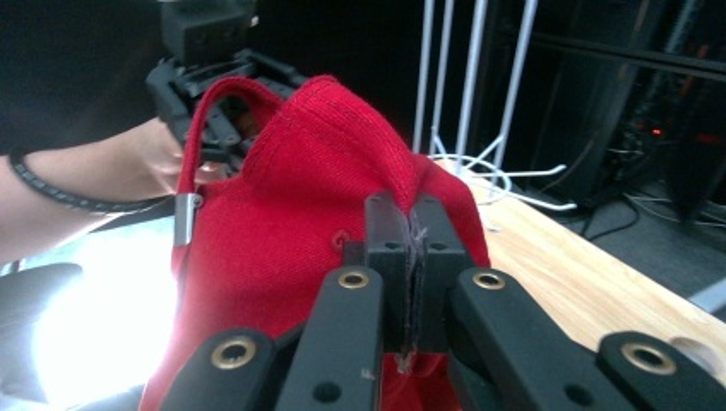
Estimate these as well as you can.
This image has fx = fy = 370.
Query: What's the distance from my viewpoint to the surface at <584, 108>?
Result: It's about 149.9 cm away.
Query: Which lies at the greater depth: the surface at <629, 300> or the surface at <372, 24>?
Result: The surface at <372, 24>, I'd say.
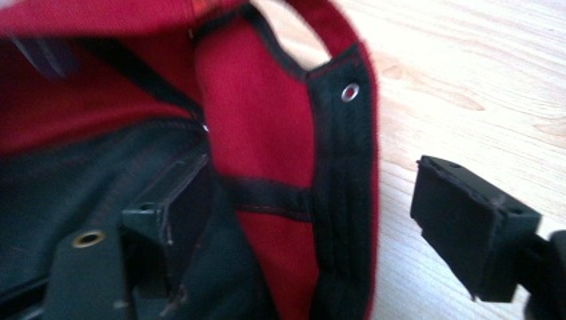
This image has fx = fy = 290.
Query: What's the distance from my viewpoint to the surface at <338, 68>?
Result: It's about 10.9 cm away.
Query: Which lies at the greater depth: the surface at <183, 132> or the surface at <40, 251>?
Result: The surface at <183, 132>, I'd say.
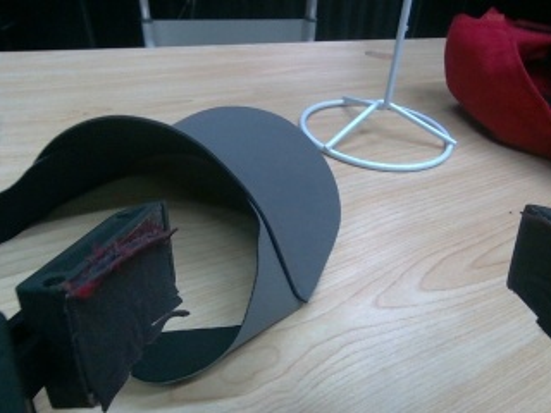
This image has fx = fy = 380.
Query: What's the distance from my viewpoint to the surface at <92, 124>?
Result: It's about 16.9 cm away.
Query: Which lies at the greater depth: the surface at <365, 133> or the surface at <420, 100>?
Result: The surface at <420, 100>, I'd say.
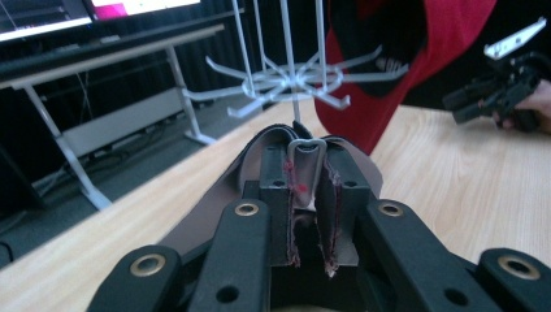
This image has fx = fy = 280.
Query: What's the distance from my viewpoint to the surface at <113, 215>?
Result: It's about 47.1 cm away.
Query: Which lies at the greater depth: the surface at <195, 128> or the surface at <0, 185>?
Result: The surface at <195, 128>, I'd say.
